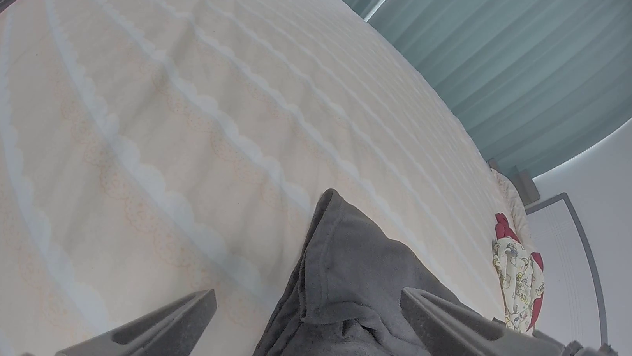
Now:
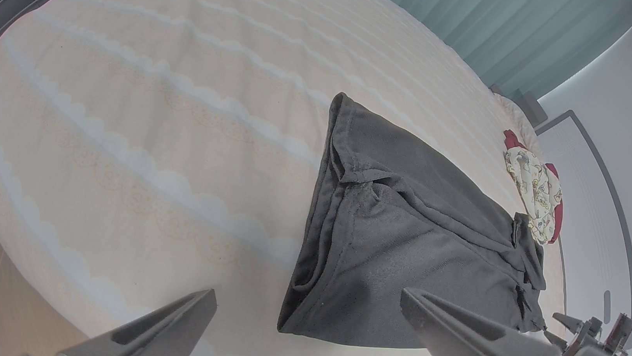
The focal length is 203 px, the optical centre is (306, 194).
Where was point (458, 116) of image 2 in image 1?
[454, 206]
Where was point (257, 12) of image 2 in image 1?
[257, 59]
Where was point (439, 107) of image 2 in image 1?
[436, 199]
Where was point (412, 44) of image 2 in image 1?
[422, 116]
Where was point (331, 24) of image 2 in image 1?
[340, 86]
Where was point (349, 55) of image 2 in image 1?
[350, 131]
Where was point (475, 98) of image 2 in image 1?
[474, 179]
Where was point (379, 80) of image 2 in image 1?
[377, 167]
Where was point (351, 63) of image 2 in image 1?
[350, 143]
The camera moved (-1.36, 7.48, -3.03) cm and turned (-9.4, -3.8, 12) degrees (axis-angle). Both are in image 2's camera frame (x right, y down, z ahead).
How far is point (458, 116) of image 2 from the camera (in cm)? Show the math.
Match in image 1: (454, 206)
Lens distortion: too large to triangulate
Estimated depth ≈ 36.5 cm
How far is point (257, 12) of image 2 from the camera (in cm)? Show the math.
Match in image 1: (257, 59)
Lens distortion: too large to triangulate
Estimated depth ≈ 22.9 cm
